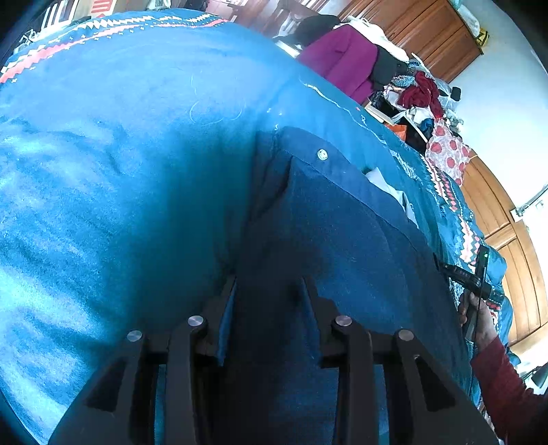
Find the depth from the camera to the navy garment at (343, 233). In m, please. 0.163 metres
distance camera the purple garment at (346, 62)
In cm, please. 96.3 centimetres
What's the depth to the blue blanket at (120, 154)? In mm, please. 107 millimetres
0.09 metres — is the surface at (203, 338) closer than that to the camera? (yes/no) Yes
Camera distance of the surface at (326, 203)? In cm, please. 17.0 centimetres
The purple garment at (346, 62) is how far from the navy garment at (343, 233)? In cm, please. 138.2 centimetres
